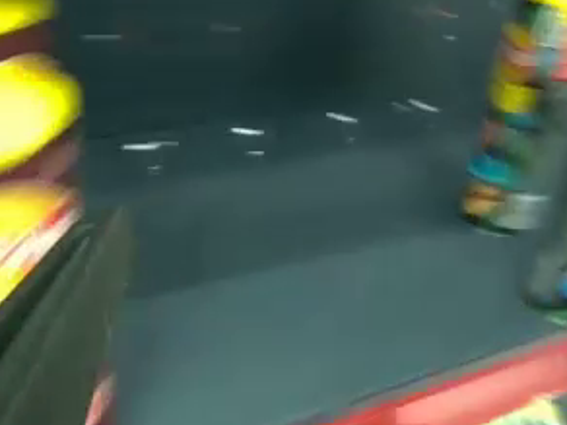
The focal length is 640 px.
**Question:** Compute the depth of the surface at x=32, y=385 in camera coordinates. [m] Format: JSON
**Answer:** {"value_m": 0.086}

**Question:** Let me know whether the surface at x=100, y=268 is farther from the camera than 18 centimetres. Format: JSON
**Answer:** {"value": false}

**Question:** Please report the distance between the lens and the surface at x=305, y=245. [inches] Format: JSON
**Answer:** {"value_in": 20.4}

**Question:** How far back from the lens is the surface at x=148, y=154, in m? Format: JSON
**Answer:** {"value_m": 0.571}

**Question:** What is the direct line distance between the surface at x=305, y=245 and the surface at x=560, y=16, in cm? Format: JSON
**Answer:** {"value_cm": 25.7}

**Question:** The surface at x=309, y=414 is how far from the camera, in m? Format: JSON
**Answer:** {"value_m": 0.371}

